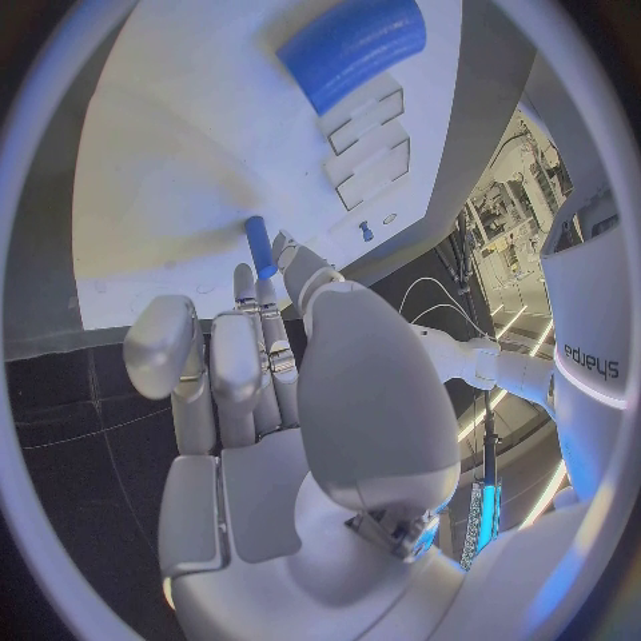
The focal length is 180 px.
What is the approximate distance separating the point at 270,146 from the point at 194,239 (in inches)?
3.45

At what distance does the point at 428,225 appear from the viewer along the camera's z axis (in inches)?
13.74

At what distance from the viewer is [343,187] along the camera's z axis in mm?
126

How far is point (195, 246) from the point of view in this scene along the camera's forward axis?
13.3 centimetres

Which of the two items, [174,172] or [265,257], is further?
[265,257]

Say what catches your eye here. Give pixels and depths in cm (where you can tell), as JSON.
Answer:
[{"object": "peg", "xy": [258, 247], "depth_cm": 12.2}, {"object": "blue cylinder", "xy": [350, 46]}, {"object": "board", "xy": [175, 160], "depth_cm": 6.7}]

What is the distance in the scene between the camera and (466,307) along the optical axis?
590 mm

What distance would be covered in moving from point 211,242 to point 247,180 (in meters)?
0.061

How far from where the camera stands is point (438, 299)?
0.645 meters

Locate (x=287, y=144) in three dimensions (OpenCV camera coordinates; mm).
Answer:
(-17, -91, 95)

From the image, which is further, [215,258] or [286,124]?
[215,258]

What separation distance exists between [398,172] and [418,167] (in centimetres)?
6.3

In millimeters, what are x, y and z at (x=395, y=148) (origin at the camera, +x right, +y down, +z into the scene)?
(62, -104, 105)

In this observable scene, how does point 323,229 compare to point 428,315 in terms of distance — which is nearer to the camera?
point 323,229

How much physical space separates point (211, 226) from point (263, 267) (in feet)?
0.187

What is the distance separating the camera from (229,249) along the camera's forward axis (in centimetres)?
16.0

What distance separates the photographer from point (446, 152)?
0.144m

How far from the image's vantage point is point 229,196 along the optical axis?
11.0 centimetres
